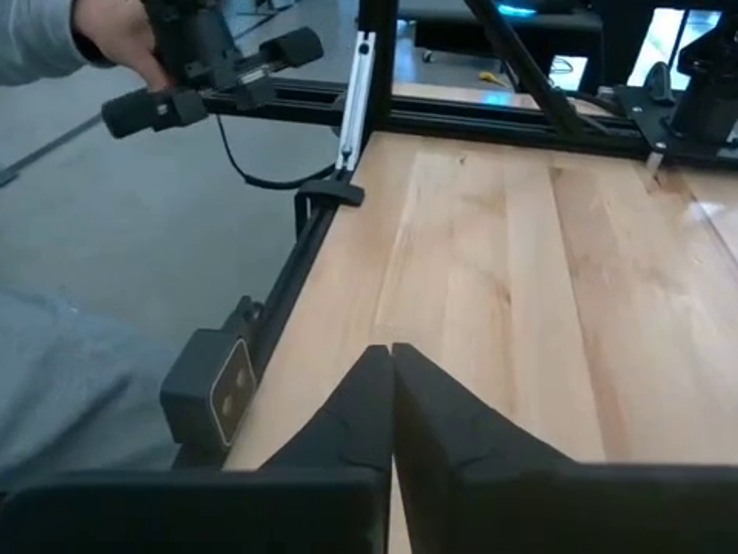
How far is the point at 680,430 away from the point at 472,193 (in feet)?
0.888

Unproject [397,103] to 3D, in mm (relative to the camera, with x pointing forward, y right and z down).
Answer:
(617, 34, -213)

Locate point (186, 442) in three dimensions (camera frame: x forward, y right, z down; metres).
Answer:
(0.238, -0.089, 0.080)

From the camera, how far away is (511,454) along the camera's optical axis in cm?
6.2

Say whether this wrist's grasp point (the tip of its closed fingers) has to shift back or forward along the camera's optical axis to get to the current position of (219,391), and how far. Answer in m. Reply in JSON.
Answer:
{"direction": "forward", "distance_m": 0.119}

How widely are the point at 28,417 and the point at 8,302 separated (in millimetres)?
153

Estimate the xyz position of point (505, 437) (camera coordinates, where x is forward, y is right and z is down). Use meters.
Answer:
(0.067, 0.018, 0.021)

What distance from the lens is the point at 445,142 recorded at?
573mm

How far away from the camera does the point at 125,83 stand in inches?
119.25

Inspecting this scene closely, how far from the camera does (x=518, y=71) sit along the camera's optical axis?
1.751ft

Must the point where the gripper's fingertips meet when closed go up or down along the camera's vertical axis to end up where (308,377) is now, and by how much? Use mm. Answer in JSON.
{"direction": "down", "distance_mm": 41}

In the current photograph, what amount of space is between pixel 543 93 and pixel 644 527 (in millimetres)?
571

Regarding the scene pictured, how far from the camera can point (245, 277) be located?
1602 millimetres

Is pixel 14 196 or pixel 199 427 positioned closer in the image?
pixel 199 427

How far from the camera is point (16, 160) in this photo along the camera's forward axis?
7.156 feet

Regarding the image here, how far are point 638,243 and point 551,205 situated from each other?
0.082 m

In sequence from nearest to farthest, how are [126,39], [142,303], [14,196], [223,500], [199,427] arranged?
[223,500], [199,427], [126,39], [142,303], [14,196]

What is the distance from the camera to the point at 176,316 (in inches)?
57.11

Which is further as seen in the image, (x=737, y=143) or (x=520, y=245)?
(x=737, y=143)

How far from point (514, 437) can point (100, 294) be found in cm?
167.6

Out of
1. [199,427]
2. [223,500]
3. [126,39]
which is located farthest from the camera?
[126,39]

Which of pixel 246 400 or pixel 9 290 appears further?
pixel 9 290

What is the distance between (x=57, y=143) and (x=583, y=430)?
2.718 meters

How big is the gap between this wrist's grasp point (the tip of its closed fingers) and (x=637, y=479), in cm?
7.4

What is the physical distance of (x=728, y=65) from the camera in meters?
0.490

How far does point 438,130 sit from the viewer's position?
58.2 centimetres

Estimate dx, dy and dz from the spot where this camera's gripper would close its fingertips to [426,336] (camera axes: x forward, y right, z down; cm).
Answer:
(22.1, 3.2, 2.0)
